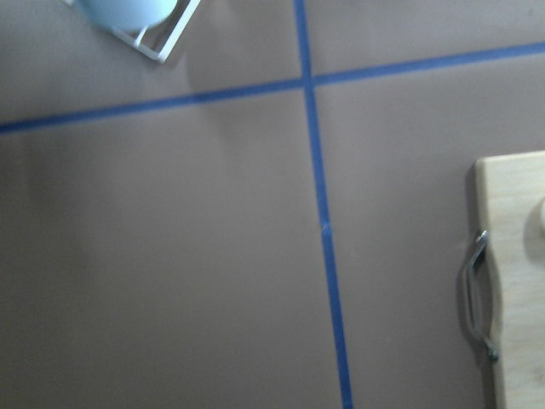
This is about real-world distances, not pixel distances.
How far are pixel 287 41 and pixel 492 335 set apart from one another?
0.33m

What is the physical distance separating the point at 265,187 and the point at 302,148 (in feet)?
0.16

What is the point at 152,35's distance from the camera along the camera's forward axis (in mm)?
372

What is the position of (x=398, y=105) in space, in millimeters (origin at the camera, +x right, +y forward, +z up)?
(115, 363, 93)

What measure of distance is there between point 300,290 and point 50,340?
25.0cm

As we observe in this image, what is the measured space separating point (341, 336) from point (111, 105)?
1.014 ft

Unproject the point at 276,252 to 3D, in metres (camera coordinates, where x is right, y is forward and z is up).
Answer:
(0.003, 0.373, -0.043)

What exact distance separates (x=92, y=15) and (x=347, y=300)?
308mm

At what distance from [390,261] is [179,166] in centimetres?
21.7

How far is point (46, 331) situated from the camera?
38.8cm

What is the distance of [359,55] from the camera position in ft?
1.19

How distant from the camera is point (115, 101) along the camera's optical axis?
37.7 centimetres

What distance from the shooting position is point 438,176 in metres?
0.36

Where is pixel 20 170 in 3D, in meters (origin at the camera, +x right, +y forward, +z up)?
(-0.245, 0.384, 0.035)

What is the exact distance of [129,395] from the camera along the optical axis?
15.16 inches

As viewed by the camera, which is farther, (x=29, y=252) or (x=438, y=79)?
(x=29, y=252)

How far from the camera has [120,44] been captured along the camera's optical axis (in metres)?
0.38

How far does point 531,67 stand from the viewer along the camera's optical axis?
1.163 ft

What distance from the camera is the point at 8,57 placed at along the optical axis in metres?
0.38
